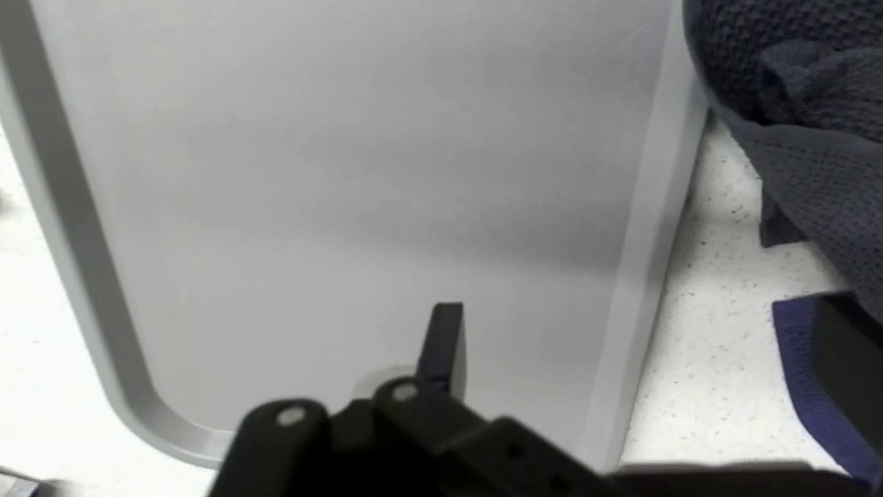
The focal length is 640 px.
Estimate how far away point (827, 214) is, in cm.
25.7
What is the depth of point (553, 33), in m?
0.26
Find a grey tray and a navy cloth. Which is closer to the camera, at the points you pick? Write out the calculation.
Grey tray: pixel (371, 161), depth ≈ 29.9 cm
Navy cloth: pixel (795, 356), depth ≈ 34.1 cm
Compare the depths: 29.9 < 34.1
Closer to the camera: grey tray
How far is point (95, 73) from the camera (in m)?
0.29
